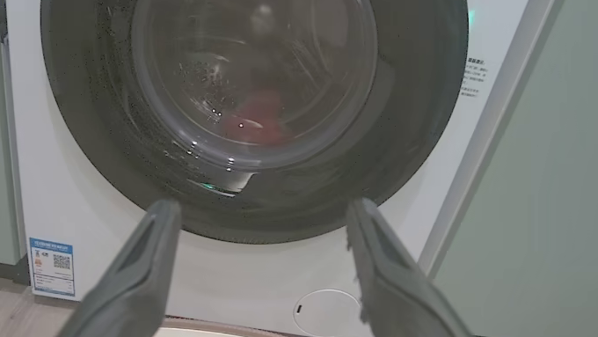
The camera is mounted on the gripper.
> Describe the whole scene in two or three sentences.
A white front-loading washing machine with a big dark round door fills most of the view, and something reddish shows dimly through the glass. A blue and white label with a square code is stuck near its lower left corner, and a pale greenish panel stands to the right. Two grey gripper fingers reach in from the bottom of the picture.
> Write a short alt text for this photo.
Gripper facing a front-loading washing machine
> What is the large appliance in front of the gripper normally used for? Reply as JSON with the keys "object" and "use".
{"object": "washing machine", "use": "washing clothes and other laundry"}
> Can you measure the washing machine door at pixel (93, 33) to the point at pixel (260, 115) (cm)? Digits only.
23.0
